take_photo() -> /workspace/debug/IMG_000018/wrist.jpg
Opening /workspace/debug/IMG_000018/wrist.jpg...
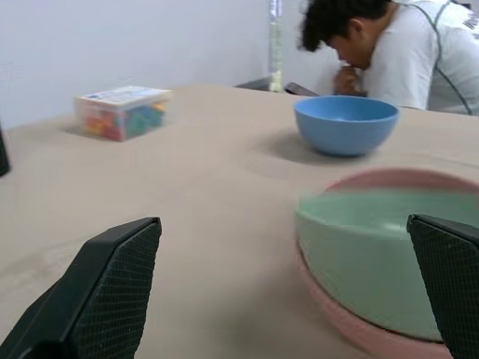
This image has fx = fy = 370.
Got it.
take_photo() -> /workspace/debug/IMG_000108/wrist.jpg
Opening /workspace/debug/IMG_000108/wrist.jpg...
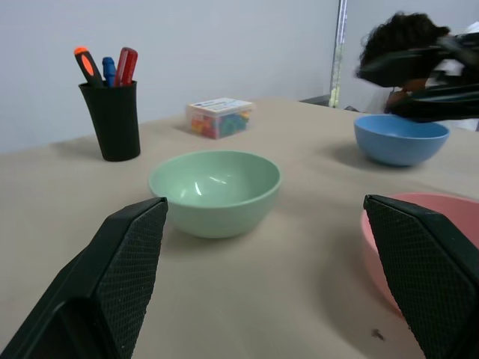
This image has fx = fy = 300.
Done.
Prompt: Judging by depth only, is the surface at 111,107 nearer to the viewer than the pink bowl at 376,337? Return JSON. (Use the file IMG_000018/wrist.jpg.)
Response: {"answer": false}

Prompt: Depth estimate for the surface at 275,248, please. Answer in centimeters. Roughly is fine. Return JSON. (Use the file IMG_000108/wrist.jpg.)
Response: {"answer_cm": 28}

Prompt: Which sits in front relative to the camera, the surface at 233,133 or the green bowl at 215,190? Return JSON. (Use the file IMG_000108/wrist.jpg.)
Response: {"answer": "green bowl at 215,190"}

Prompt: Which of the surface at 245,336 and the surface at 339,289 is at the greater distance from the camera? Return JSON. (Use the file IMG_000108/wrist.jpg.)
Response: {"answer": "surface at 339,289"}

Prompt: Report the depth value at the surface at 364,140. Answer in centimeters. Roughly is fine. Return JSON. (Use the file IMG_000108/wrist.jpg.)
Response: {"answer_cm": 45}

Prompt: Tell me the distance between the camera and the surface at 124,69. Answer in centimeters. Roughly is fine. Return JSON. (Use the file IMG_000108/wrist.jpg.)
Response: {"answer_cm": 44}

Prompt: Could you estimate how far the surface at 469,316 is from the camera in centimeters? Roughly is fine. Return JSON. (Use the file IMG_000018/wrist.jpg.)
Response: {"answer_cm": 7}

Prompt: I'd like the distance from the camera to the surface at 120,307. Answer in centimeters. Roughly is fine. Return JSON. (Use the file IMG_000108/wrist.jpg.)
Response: {"answer_cm": 6}

